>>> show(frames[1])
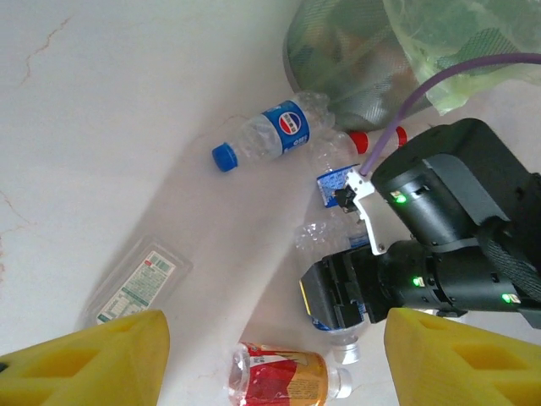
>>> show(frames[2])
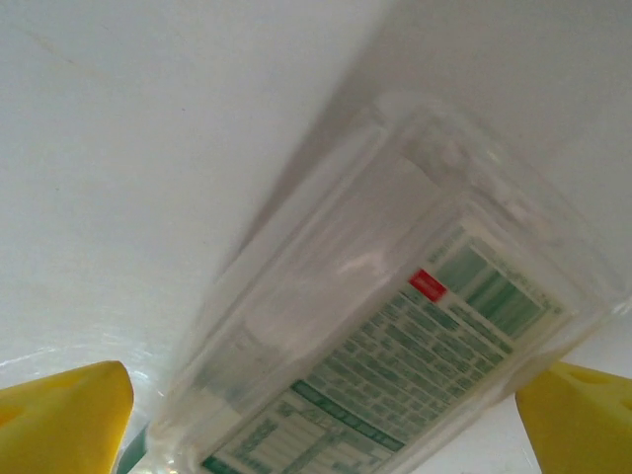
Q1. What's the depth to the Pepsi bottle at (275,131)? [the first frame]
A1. 380 mm

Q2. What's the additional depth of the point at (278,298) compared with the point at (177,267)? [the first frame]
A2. 88 mm

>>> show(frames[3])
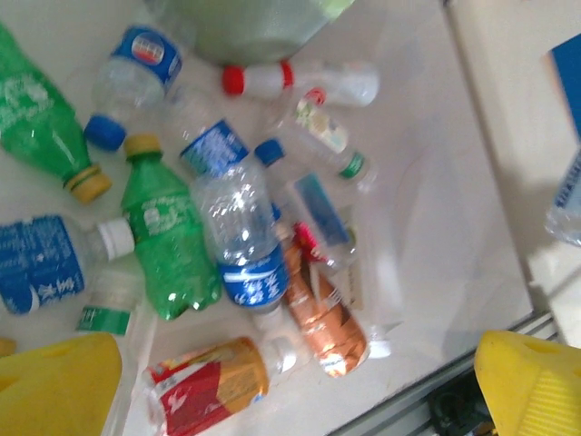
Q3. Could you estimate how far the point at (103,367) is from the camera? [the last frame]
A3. 88 mm

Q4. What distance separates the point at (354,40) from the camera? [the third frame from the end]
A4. 344 mm

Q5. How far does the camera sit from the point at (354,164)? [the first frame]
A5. 463 mm

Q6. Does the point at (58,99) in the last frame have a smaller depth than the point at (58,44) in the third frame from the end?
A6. yes

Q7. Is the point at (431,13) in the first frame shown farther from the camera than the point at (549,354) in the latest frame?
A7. yes

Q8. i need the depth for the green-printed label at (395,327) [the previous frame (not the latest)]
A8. 76 mm

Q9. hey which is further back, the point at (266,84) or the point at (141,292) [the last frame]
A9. the point at (266,84)

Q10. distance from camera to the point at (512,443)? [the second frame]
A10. 157 mm

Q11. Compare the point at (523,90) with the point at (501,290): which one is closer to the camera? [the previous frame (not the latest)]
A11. the point at (501,290)

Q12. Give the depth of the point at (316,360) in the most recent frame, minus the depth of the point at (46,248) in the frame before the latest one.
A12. 278 mm

